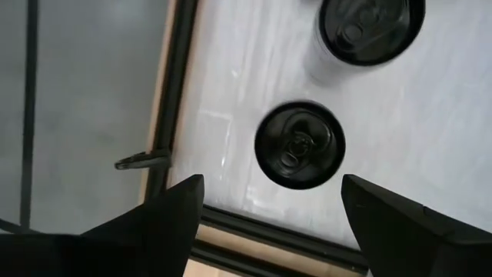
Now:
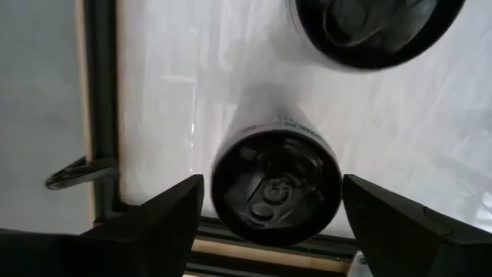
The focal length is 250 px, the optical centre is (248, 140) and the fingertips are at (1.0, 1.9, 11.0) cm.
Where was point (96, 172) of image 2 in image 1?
[154, 159]
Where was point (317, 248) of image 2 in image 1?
[333, 255]
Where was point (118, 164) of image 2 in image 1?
[170, 156]
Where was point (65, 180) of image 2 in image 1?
[130, 162]
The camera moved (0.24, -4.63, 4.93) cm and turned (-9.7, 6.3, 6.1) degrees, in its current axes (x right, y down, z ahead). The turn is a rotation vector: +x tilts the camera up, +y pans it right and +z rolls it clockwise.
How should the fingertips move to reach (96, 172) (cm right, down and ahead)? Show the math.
Match in image 1: (154, 159)
Lens distortion: small
Corrected for the turn = (154, 159) rotated by (9.7, -6.3, -6.1) degrees = (122, 128)
Disparity in y = 128 − 172 = -44 px
Pixels from centre = 128 − 140 = -12 px
Depth = (focal length × move down − pixels from centre × move ahead) / disparity = (250 × (-4.63) − (-12) × 4.93) / (-44) = (-1157.5 − (-59.16)) / (-44) = -1098.34 / (-44) = 25.0 cm
Right of the camera ≈ -15.4 cm
Down from the camera ≈ 3.2 cm
Offset = (right, down, depth) − fingertips = (-15.4, 3.2, 25.0) − (1.0, 1.9, 11.0) = (-16.4, 1.3, 14.0) cm
If I closed now, would that point be between the fingertips? no
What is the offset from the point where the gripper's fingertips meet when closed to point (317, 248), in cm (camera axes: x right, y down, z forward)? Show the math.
Match in image 1: (333, 255)
Lens distortion: small
Corrected for the turn = (333, 255) rotated by (9.7, -6.3, -6.1) degrees = (308, 197)
Disparity in y = 197 − 248 = -51 px
Pixels from centre = 197 − 140 = 57 px
Depth = (focal length × move down − pixels from centre × move ahead) / disparity = (250 × (-4.63) − 57 × 4.93) / (-51) = (-1157.5 − 281.01) / (-51) = -1438.51 / (-51) = 28.2 cm
Right of the camera ≈ 7.9 cm
Down from the camera ≈ 12.3 cm
Offset = (right, down, depth) − fingertips = (7.9, 12.3, 28.2) − (1.0, 1.9, 11.0) = (6.9, 10.4, 17.2) cm
If I closed now, would that point be between the fingertips? no
